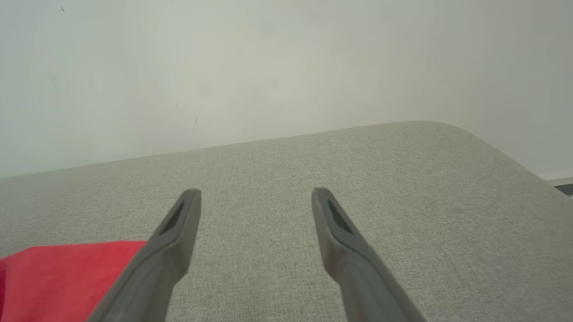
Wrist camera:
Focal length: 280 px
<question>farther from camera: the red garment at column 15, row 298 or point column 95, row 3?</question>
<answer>point column 95, row 3</answer>
